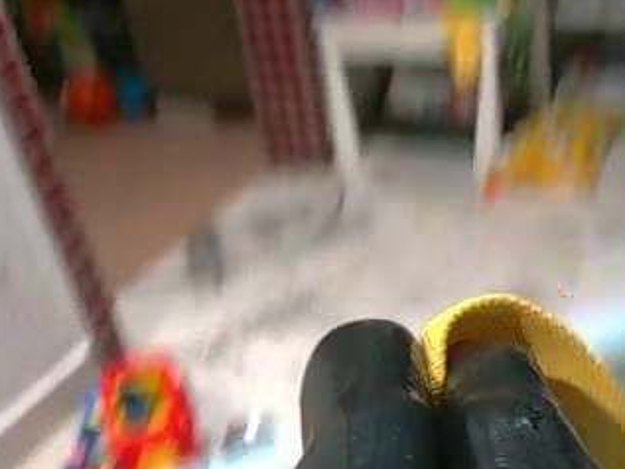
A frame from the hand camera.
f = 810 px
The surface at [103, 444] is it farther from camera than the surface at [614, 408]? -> yes
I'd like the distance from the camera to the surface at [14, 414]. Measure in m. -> 1.27 m.
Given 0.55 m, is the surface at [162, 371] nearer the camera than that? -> no
